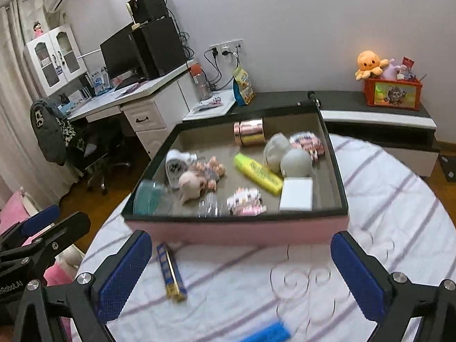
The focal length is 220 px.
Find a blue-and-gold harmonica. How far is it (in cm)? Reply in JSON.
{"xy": [172, 273], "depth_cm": 21.9}
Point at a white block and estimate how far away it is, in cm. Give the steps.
Position in the image: (296, 193)
Endpoints: (281, 194), (313, 194)
Size in pixels = 313 - 281 = 32 px
Actual size ≈ 3.9 cm
Depth = focal length × actual size / size in pixels = 220 × 3.9 / 32 = 26.8 cm
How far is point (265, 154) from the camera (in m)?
0.300
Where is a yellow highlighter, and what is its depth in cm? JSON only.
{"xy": [258, 174], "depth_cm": 30.8}
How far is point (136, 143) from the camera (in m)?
2.237
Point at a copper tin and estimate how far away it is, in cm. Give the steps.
Position in the image: (248, 132)
Endpoints: (234, 135), (263, 131)
Size in pixels = √((263 - 234)² + (135 - 131)²) = 29 px
Actual size ≈ 4.9 cm
Depth = focal length × actual size / size in pixels = 220 × 4.9 / 29 = 37.2 cm
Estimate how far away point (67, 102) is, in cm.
170.8
